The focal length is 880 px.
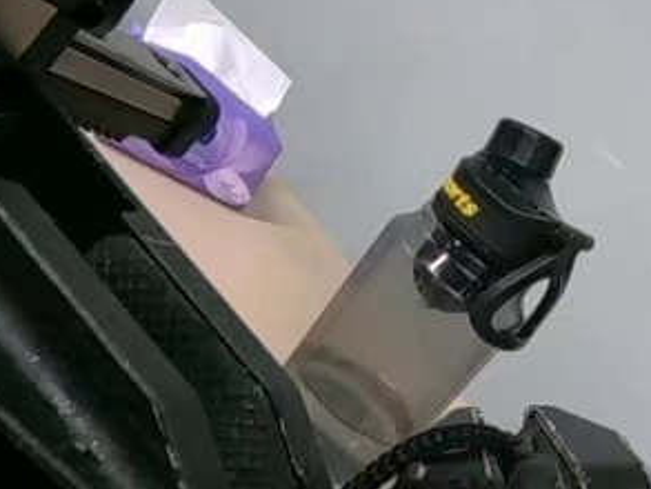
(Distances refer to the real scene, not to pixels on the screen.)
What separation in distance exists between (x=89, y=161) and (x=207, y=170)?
55.5cm

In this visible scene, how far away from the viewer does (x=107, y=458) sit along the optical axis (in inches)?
2.64

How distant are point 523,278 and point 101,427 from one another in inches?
14.20

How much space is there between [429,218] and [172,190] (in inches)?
10.14

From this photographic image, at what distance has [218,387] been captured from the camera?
9.8cm

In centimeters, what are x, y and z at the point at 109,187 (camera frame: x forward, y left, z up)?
(10.8, 2.6, 0.6)

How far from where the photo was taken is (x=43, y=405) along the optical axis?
0.07 meters

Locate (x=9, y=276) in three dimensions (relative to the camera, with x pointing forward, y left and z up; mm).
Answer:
(71, 25, -3)

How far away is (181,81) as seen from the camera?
0.460 ft

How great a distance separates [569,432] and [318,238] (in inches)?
25.92

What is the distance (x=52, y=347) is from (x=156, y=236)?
0.128 ft

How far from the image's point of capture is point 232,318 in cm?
10.5

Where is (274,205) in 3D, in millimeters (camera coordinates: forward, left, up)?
(737, 41, 30)

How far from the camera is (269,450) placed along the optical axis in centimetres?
9.3

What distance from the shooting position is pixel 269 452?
3.66 inches

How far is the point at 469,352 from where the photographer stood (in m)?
0.43

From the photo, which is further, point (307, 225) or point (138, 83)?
point (307, 225)

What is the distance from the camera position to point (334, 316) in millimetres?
461
